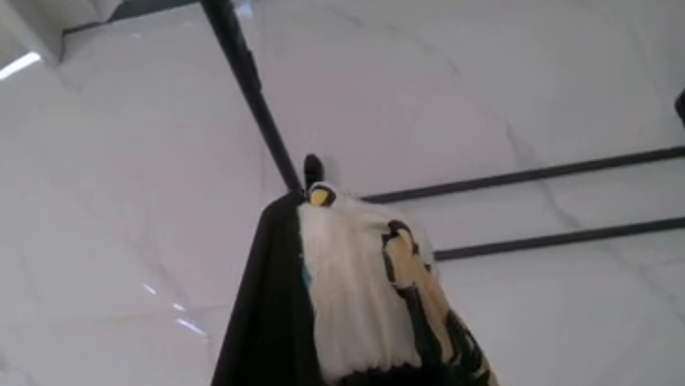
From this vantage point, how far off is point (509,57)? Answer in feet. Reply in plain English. I'd estimate 4.6ft.
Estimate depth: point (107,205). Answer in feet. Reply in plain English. Estimated at 4.5ft.
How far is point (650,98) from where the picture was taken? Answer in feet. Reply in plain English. Maybe 4.2ft.
